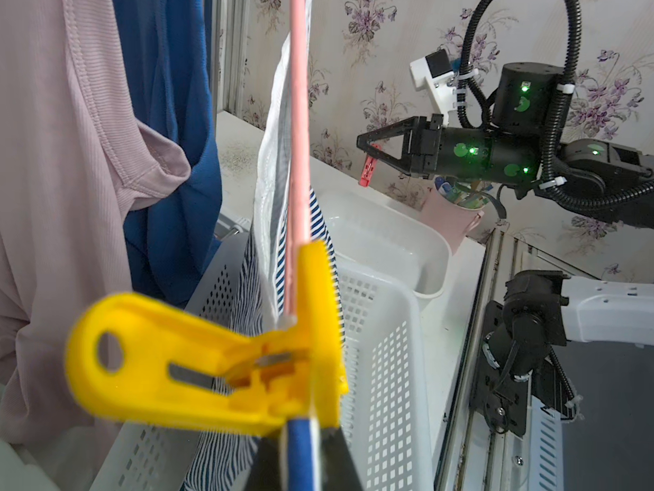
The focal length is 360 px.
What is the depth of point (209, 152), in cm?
28.1
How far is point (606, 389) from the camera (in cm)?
53.7
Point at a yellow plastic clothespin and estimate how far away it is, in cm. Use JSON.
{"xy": [283, 370], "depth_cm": 6.8}
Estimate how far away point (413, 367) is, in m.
0.390
